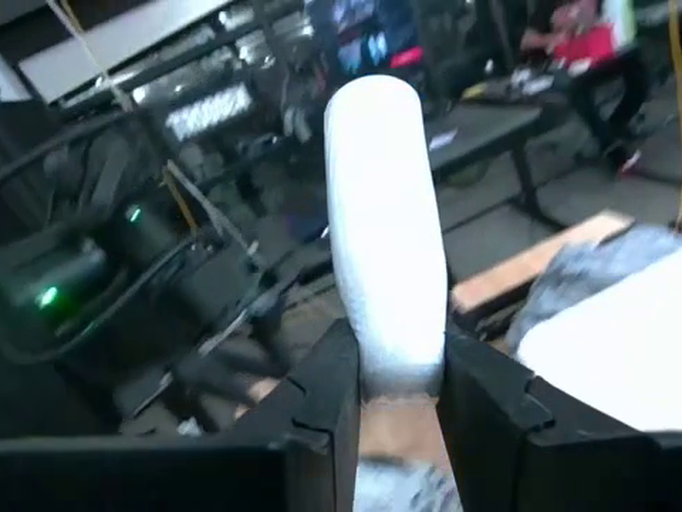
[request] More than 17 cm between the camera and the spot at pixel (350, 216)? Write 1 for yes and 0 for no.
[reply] 0
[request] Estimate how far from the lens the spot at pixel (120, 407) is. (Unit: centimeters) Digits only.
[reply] 31.3
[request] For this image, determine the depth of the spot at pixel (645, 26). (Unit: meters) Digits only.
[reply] 2.141
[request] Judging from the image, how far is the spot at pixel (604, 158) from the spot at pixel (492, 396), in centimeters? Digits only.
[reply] 337.2
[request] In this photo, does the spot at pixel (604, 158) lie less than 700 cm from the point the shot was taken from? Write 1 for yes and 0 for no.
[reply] 1
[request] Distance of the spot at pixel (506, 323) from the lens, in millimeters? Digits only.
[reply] 679
